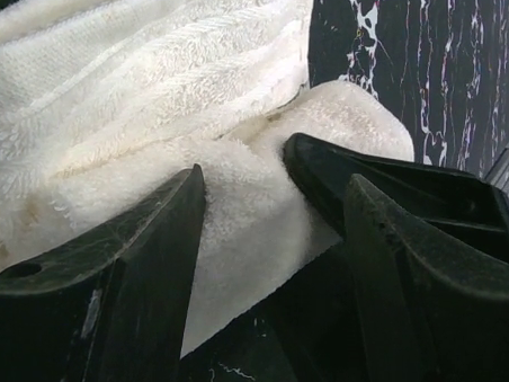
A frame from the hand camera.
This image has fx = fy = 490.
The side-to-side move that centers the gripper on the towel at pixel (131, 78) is 3.9 cm to the left.
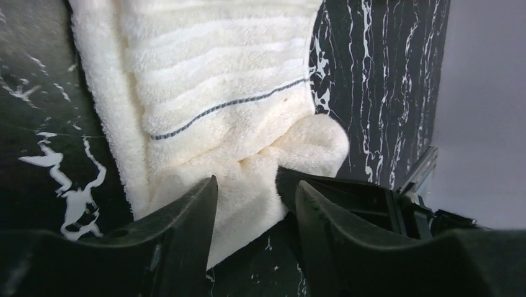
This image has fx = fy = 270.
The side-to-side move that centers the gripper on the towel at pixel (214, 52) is 2.4 cm to the left.
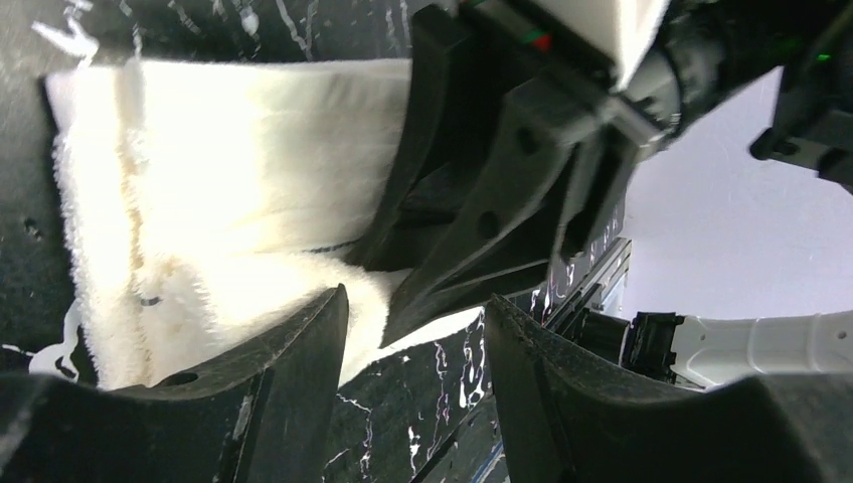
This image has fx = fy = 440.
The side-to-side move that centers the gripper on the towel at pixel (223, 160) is 6.2 cm to the left.
